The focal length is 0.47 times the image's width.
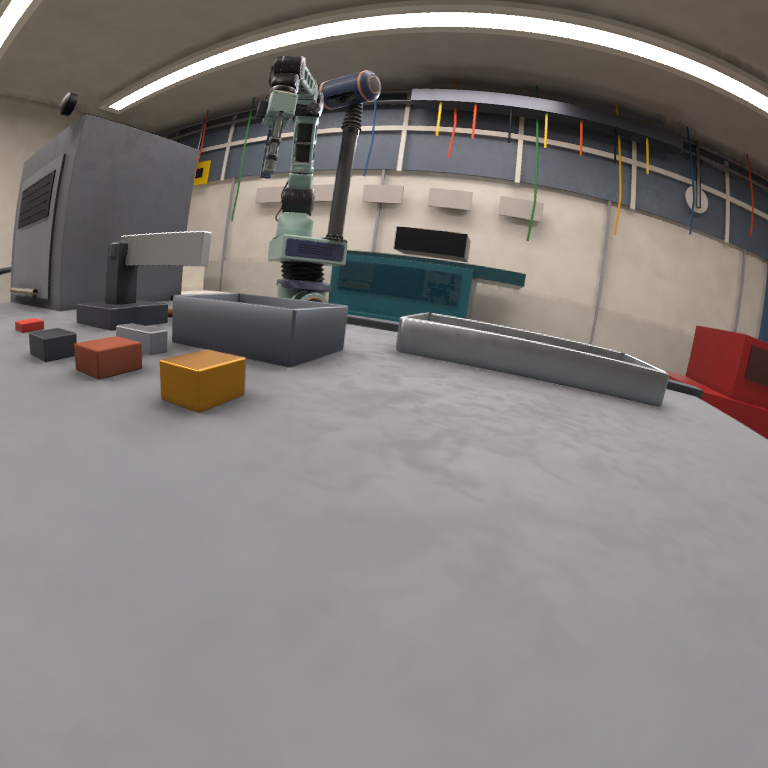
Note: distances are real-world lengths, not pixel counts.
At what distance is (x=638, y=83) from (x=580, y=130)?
817 millimetres

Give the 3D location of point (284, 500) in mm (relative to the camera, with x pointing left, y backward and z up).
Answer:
(50, -172, -59)

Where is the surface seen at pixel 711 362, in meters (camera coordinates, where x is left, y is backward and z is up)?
(-2.537, -2.008, 0.167)

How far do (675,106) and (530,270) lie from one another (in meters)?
2.453

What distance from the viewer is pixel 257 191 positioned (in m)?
3.883

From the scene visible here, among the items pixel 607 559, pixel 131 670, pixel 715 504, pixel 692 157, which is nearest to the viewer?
pixel 131 670

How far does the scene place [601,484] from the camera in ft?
0.732

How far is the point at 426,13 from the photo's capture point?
5.558ft

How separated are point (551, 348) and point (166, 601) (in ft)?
1.860

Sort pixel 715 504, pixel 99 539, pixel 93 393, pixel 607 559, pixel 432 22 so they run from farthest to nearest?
pixel 432 22, pixel 93 393, pixel 715 504, pixel 607 559, pixel 99 539

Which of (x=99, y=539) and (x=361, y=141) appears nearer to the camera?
(x=99, y=539)

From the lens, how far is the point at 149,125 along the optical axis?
12.634 ft

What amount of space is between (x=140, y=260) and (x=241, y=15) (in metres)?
3.281

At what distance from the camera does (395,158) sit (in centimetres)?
337.7

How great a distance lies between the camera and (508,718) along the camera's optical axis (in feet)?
0.231

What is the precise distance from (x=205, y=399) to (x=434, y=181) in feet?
12.589

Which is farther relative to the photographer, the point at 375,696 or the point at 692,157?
the point at 692,157

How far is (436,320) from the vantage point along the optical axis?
32.11 inches

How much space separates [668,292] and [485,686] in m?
4.169

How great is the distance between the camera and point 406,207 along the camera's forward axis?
3.532 m

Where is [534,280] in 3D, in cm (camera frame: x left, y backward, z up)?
(-150.3, -332.1, 103.3)

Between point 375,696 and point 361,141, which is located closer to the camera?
point 375,696

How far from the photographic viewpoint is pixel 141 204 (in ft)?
2.777
